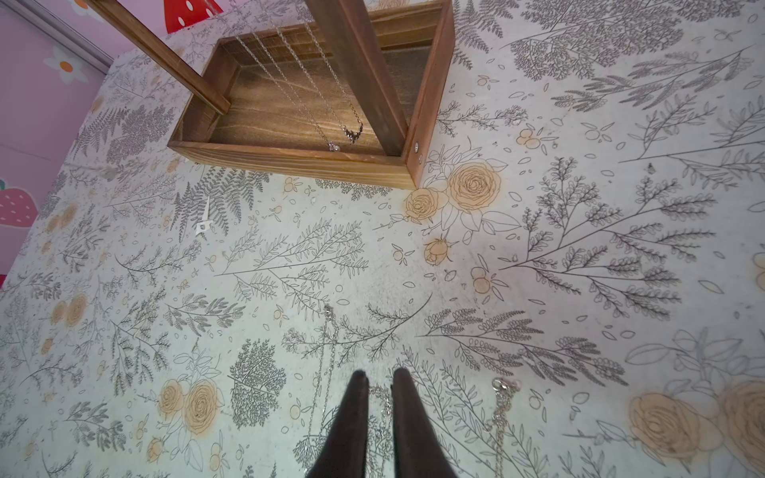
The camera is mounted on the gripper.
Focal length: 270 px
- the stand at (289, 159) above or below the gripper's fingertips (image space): Above.
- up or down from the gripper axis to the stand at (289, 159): Up.
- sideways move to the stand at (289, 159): 3.1 inches to the left.
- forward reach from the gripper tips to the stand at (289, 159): 6.7 inches.
